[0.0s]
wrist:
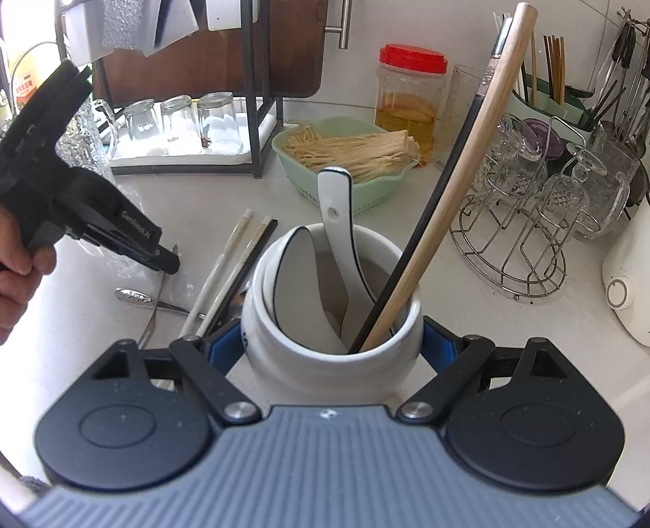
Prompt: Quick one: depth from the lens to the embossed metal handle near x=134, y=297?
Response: 9.7 in.

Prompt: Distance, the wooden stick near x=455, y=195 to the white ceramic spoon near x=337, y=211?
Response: 1.9 in.

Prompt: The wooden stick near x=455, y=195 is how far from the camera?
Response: 4.3 in.

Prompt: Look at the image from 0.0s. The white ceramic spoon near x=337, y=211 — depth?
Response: 4.9 in.

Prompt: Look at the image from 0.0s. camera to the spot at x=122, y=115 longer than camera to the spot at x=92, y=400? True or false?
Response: True.

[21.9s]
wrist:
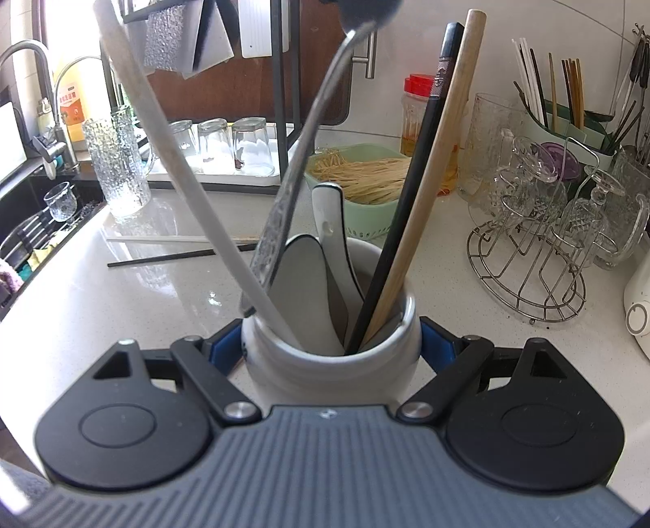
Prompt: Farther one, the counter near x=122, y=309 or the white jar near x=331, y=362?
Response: The counter.

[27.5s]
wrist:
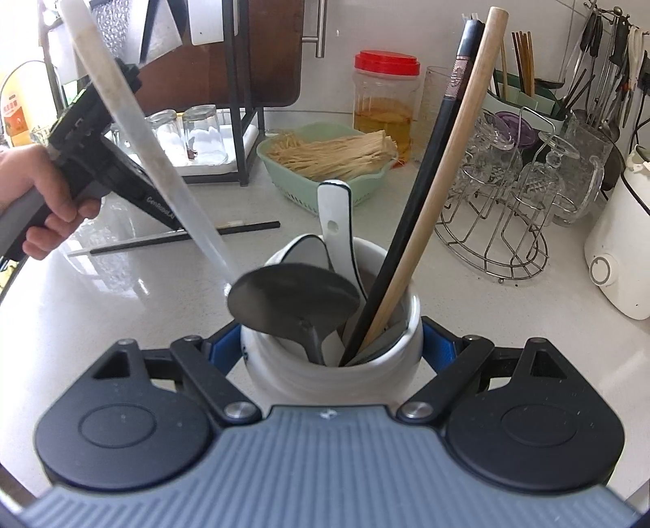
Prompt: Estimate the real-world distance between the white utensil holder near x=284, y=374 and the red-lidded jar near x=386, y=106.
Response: 14.7 in.

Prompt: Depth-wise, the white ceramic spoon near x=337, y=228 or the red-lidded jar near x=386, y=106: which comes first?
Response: The white ceramic spoon.

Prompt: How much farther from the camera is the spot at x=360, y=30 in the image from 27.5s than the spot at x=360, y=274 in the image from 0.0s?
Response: 9.2 in.

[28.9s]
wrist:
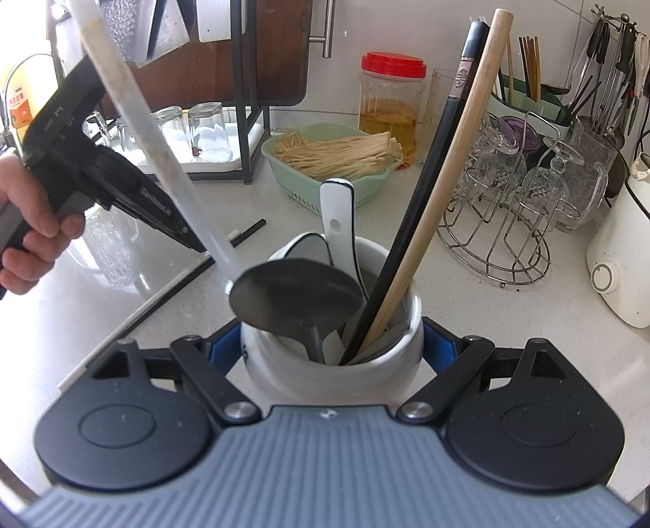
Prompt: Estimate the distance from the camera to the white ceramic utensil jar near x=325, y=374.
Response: 3.6 in.

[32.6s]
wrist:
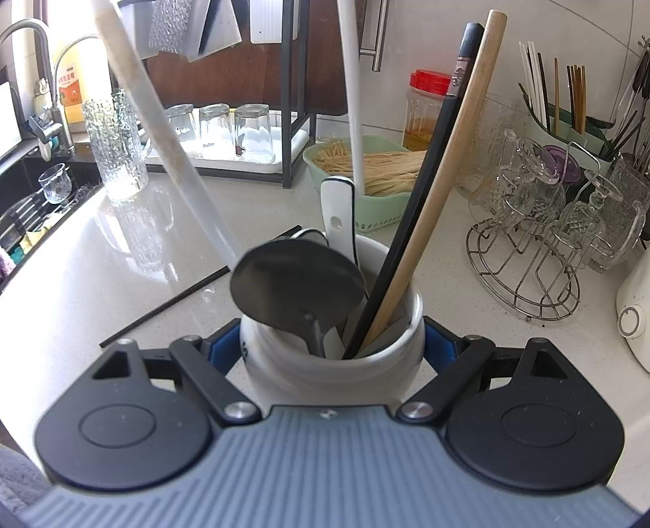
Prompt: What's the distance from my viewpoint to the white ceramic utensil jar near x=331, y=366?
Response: 3.6 in.

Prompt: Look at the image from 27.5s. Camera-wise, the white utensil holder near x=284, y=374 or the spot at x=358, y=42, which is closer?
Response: The white utensil holder near x=284, y=374.

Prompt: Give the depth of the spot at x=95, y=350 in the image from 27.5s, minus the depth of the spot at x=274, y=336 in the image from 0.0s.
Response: 4.1 in.

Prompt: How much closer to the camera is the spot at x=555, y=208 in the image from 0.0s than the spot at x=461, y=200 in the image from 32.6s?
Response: 4.6 in.

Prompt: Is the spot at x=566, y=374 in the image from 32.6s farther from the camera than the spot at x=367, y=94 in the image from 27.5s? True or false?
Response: False.

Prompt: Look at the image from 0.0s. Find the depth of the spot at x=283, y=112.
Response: 16.2 in.

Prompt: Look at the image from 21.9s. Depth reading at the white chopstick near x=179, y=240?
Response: 13.1 in.

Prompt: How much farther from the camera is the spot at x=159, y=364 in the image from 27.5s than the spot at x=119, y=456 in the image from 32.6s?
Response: 1.5 in.

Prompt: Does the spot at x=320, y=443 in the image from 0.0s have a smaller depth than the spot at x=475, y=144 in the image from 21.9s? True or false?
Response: True.

